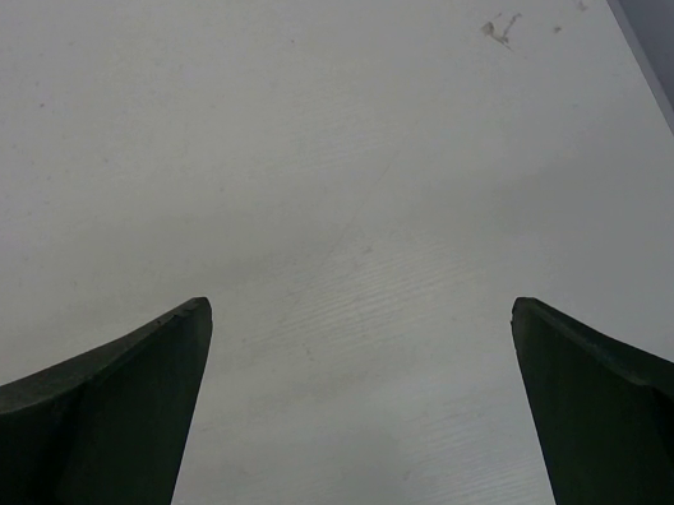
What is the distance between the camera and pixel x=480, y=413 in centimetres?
roughly 32.3 centimeters

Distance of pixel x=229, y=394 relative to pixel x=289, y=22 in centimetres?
roughly 28.7 centimeters

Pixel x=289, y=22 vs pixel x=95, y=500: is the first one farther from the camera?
yes

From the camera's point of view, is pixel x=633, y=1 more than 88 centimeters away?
no

